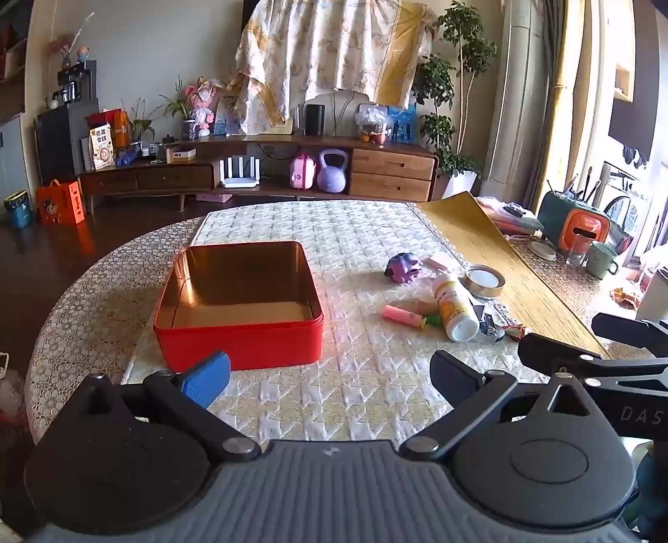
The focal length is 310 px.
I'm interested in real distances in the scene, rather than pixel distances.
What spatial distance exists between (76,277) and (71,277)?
3.6 centimetres

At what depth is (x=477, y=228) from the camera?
72.0cm

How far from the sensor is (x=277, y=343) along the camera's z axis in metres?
0.32

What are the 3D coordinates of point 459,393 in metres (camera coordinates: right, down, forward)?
(0.049, 0.043, 0.106)

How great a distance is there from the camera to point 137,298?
1.373ft

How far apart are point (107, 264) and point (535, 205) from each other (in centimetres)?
201.0

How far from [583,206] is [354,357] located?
72.9 cm

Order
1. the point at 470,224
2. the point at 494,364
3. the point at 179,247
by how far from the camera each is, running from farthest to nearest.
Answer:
the point at 470,224 > the point at 179,247 > the point at 494,364

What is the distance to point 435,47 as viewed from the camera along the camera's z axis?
1501 mm

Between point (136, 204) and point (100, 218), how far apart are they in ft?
1.00

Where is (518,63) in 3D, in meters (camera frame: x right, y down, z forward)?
(1.128, -1.292, 1.284)

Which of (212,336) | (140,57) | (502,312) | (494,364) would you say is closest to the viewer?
(212,336)

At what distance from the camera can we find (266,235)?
60.6cm

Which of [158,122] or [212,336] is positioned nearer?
[212,336]

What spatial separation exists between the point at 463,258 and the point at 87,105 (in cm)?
266.1

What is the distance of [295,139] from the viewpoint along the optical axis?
175.2 centimetres

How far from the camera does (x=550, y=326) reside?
422 millimetres

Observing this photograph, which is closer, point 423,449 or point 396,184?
point 423,449

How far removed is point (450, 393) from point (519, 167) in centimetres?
201.7

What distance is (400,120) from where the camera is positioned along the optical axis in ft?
6.12

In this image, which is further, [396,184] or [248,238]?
[396,184]

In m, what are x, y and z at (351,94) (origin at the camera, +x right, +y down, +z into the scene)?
(0.139, -1.216, 1.811)

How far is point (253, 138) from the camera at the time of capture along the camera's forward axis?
5.716ft
